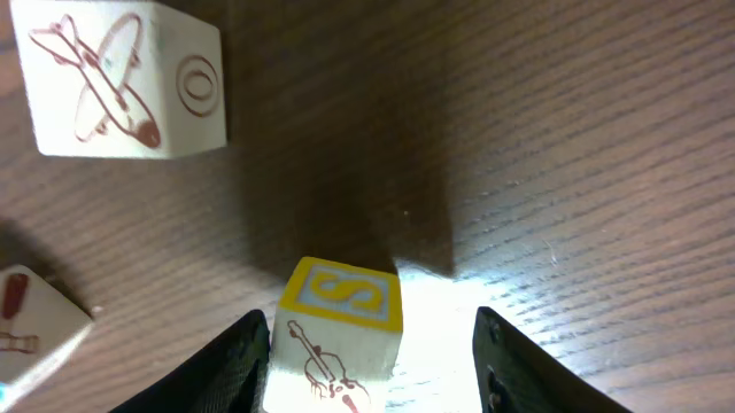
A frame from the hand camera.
Would a gripper moving from the pale block seen at <44, 322> to the violin drawing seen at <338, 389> need to go rightward in the frame? Format: JSON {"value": "yes"}
If the right side of the image is trimmed away right up to the gripper, is the pale block seen at <44, 322> removed? Format: JSON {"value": "no"}
